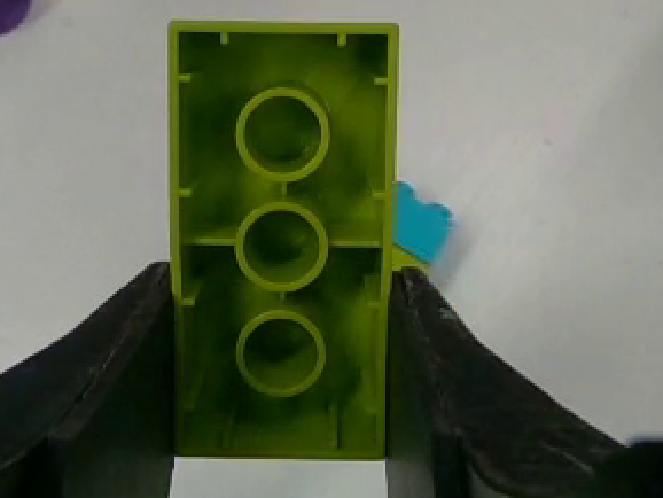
[request] How far away does pixel (294, 86) sit from the point where this was shot? A rough figure will do. Tell me briefly.
[reply] Looking through the camera, pixel (294, 86) is about 0.12 meters away.
[request] Let me know the depth of pixel (338, 184). A rough figure will do. Tell me briefly.
[reply] The depth at pixel (338, 184) is 0.13 meters.
[request] Pixel (560, 111) and pixel (381, 102): which is further from the camera? Answer in a sentence.
[reply] Of pixel (560, 111) and pixel (381, 102), the one with the larger depth is pixel (560, 111).
[request] What distance separates pixel (480, 65) from the camera? A rough figure will do. Tell me briefly.
[reply] Pixel (480, 65) lies at roughly 0.39 meters from the camera.
